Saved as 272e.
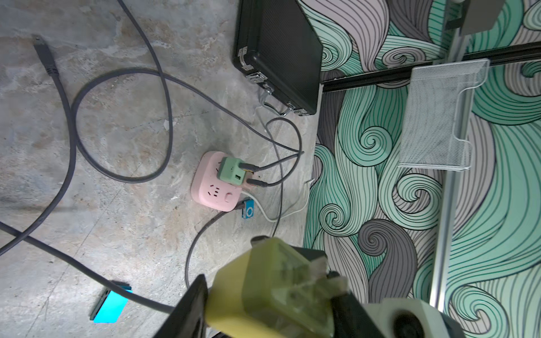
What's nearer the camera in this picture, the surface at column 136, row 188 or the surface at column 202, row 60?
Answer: the surface at column 136, row 188
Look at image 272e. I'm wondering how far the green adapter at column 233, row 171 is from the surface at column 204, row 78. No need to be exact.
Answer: 17 centimeters
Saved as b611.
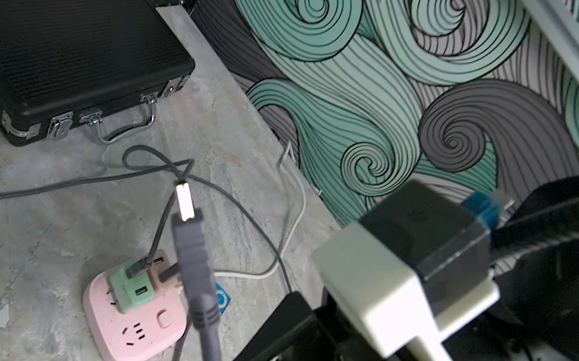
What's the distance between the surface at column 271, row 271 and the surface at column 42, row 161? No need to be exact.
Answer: 35 centimeters
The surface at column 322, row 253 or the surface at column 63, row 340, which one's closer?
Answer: the surface at column 322, row 253
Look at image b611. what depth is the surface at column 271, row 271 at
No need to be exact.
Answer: 55 centimeters
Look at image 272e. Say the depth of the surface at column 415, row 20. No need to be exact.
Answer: 47 centimeters
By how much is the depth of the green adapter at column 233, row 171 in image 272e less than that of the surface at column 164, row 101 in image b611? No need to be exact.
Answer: 24 centimeters
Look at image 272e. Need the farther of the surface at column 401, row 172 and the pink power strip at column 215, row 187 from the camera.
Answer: the surface at column 401, row 172
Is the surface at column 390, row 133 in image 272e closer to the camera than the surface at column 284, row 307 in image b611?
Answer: no
